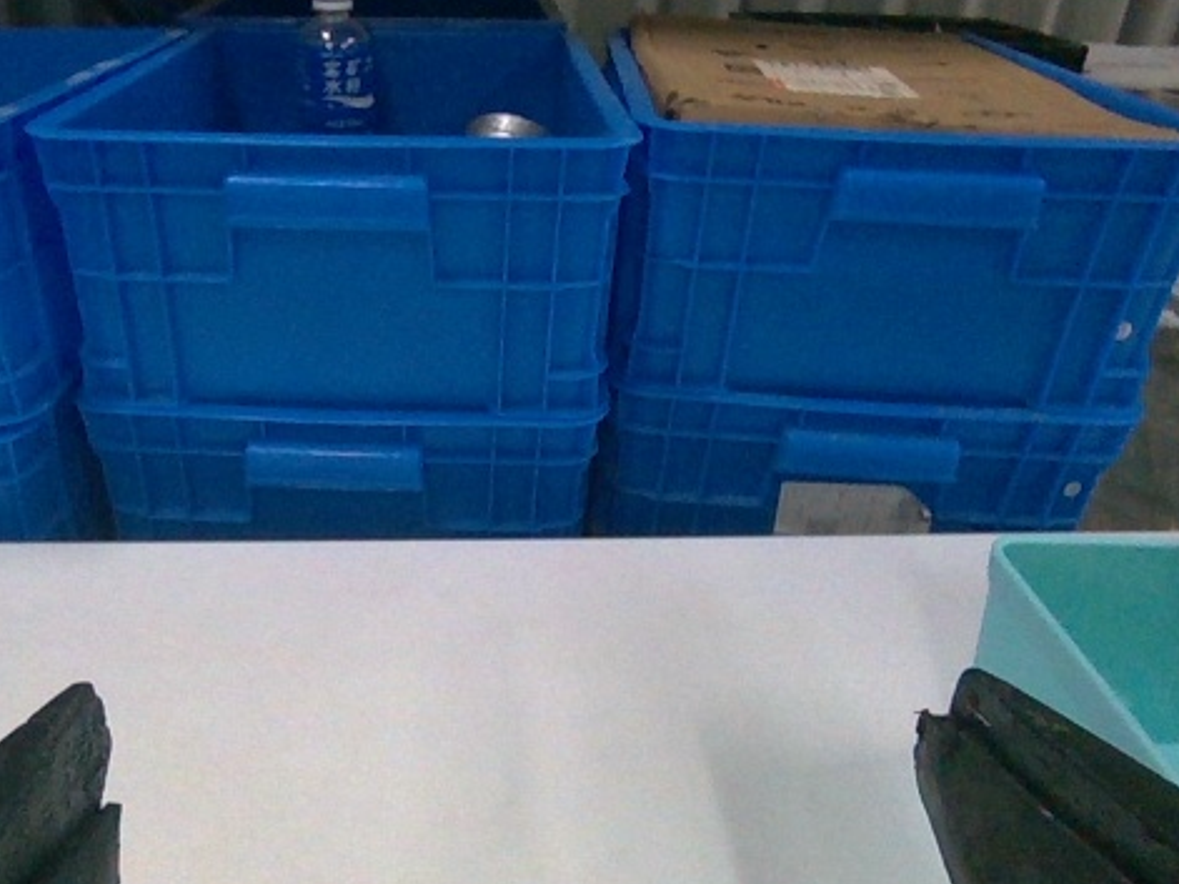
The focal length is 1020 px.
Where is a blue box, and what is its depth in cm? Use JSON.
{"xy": [414, 269], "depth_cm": 54.5}
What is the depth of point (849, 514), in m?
0.654
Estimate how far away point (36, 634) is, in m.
0.504
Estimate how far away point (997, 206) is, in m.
0.534
